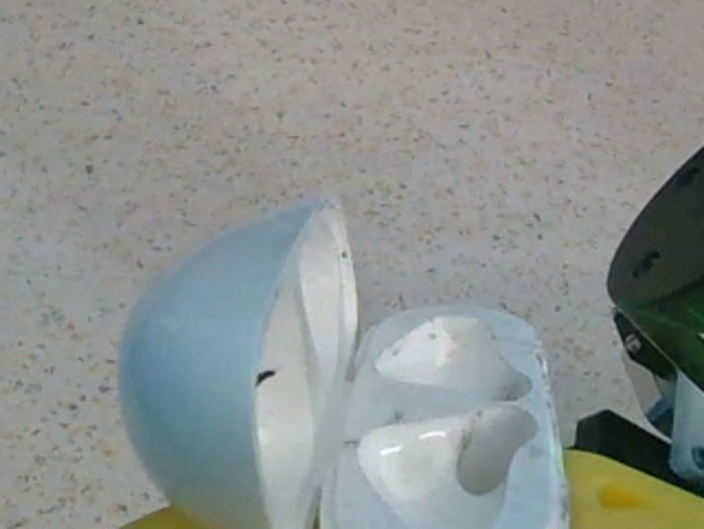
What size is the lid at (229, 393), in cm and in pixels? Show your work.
True size ~ 2.7 cm
Endpoints: (207, 527), (259, 220)
Size in pixels = sqrt((259 - 207)**2 + (527 - 220)**2) = 311 px
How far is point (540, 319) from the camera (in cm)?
38.6
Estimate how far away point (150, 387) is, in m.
0.065
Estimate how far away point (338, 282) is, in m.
0.092
